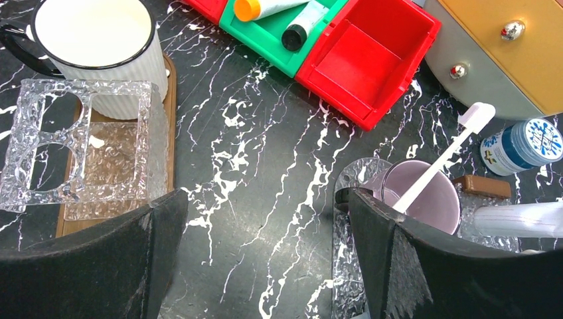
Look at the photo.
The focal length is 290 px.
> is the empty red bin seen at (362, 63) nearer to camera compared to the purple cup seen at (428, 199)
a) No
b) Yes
a
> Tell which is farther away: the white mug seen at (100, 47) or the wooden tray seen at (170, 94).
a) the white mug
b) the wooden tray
b
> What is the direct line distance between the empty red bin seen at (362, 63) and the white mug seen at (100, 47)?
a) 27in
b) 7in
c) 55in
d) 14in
d
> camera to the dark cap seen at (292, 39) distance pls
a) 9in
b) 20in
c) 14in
c
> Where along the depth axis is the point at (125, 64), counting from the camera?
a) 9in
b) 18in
a
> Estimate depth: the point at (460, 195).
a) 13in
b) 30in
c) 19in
a
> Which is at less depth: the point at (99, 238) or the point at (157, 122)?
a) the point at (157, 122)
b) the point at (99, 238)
b
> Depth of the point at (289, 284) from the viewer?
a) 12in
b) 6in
a
